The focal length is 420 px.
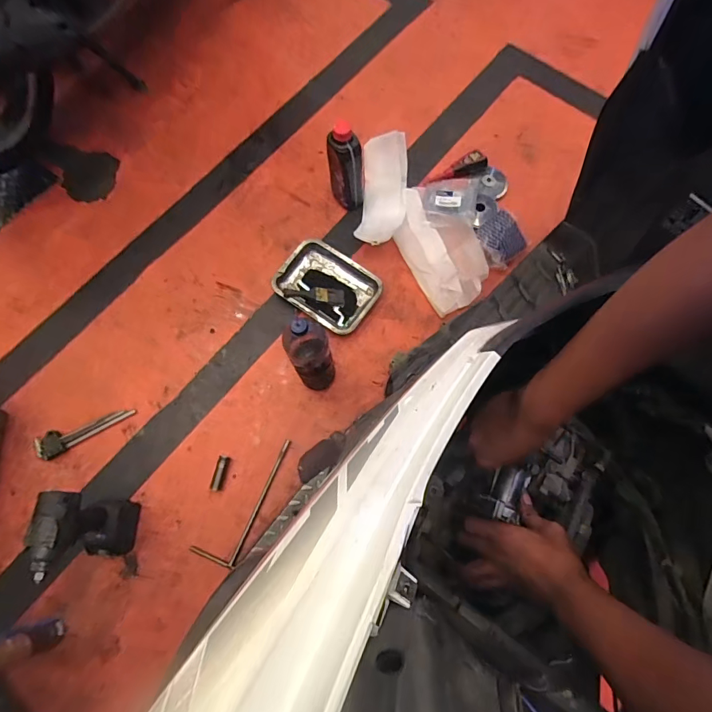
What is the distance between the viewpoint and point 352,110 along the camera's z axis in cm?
135.1

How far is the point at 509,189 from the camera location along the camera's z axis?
1.249 metres

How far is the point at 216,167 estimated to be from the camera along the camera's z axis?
4.364 ft

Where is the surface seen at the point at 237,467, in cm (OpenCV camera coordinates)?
(-27.5, 26.5, 99.2)

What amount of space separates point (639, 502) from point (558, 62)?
162.9cm

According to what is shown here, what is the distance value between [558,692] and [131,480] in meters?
1.005

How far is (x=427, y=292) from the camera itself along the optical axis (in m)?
1.106

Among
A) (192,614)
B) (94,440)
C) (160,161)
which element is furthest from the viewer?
(160,161)

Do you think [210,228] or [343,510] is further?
[210,228]

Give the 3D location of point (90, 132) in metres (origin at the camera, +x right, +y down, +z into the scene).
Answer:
(-0.859, -0.726, 1.461)

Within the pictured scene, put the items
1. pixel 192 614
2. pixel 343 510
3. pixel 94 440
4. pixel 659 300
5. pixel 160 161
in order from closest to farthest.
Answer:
pixel 343 510, pixel 659 300, pixel 192 614, pixel 94 440, pixel 160 161

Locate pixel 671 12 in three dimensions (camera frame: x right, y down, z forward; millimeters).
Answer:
(337, -363, 444)

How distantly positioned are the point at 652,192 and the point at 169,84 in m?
1.492

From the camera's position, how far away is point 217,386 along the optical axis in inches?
42.30

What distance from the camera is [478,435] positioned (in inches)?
18.01

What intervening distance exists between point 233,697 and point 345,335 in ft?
3.021

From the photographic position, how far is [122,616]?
35.01 inches

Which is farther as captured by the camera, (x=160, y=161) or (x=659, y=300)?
(x=160, y=161)

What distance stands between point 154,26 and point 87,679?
1770 millimetres

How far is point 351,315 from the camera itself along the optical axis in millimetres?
1083

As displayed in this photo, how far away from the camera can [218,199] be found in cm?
131.9

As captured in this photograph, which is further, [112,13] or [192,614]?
[112,13]

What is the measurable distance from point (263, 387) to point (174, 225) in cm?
60.7
